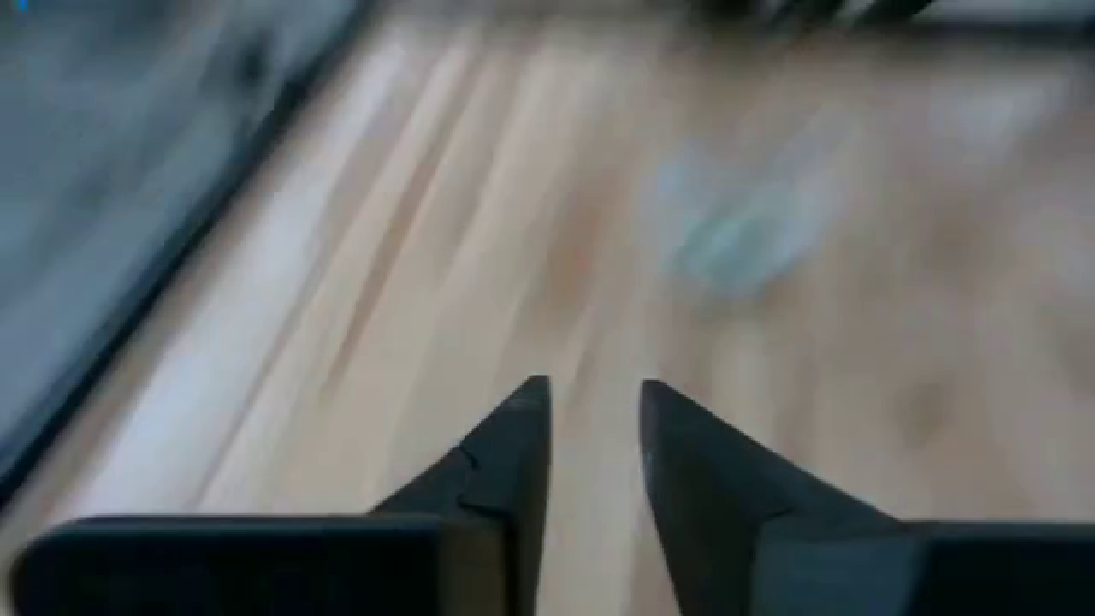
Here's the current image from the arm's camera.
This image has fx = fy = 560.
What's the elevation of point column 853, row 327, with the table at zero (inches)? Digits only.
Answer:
0.0
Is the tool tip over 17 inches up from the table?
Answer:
No.
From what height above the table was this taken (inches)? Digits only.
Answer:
11.3
